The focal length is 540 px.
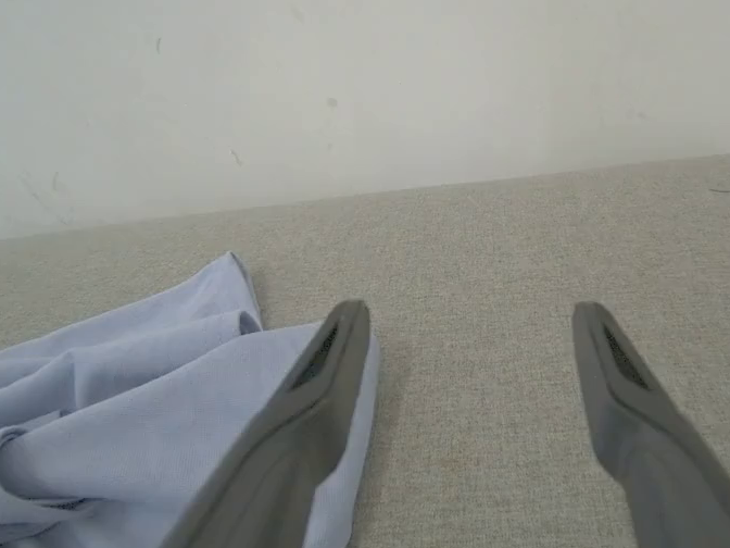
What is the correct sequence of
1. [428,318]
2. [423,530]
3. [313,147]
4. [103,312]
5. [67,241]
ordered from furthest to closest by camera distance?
[313,147] → [67,241] → [103,312] → [428,318] → [423,530]

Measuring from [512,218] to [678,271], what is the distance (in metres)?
0.126

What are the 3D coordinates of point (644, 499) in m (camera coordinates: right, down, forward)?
(0.039, 0.032, 0.071)

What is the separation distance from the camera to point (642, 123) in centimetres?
51.1

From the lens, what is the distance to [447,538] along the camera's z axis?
21.0 cm

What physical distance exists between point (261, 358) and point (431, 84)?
358 millimetres

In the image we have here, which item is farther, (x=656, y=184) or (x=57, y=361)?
(x=656, y=184)

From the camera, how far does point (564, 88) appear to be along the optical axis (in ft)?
1.658

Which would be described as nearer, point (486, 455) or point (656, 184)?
point (486, 455)

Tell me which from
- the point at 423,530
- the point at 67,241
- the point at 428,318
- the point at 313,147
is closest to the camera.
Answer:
the point at 423,530

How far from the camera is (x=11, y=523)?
25.7cm

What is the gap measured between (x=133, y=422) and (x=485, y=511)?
6.25 inches

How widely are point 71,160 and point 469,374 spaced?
23.01 inches

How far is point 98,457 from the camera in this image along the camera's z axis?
10.05 inches

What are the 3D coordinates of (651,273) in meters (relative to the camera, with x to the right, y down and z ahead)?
(0.171, 0.001, 0.298)

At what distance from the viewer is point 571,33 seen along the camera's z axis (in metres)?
0.470

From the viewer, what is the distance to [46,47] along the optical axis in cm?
58.2

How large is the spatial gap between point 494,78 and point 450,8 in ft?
0.262

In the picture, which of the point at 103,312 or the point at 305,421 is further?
the point at 103,312

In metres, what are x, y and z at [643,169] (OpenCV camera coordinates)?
(0.238, -0.090, 0.423)

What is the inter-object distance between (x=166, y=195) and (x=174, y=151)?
0.064m

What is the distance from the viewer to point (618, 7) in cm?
44.8

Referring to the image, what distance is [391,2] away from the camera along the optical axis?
0.487 m
